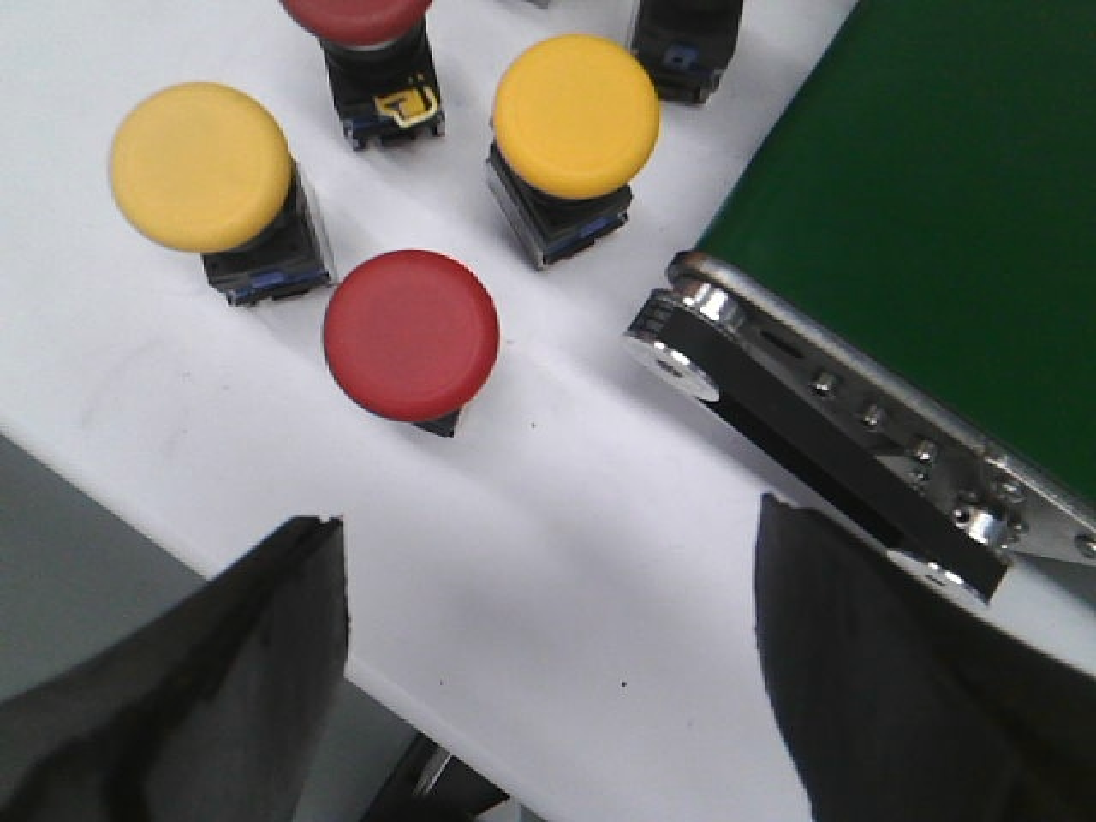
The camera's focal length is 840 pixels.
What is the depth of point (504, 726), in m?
0.25
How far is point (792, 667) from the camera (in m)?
0.11
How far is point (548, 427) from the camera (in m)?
0.26
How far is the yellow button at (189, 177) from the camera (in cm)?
18.0
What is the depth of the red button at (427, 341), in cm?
18.1
